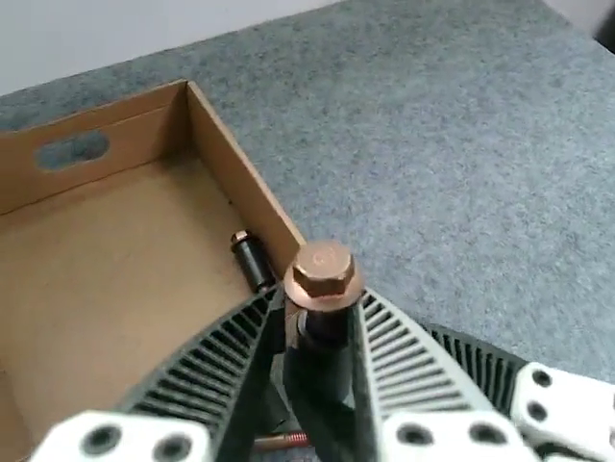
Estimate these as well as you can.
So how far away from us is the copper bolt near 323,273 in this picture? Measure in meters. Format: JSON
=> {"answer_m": 0.11}
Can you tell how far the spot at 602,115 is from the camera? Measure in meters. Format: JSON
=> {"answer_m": 0.45}
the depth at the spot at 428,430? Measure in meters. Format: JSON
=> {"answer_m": 0.07}
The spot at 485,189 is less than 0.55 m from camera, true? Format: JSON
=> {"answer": true}
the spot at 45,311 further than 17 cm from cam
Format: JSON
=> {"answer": true}
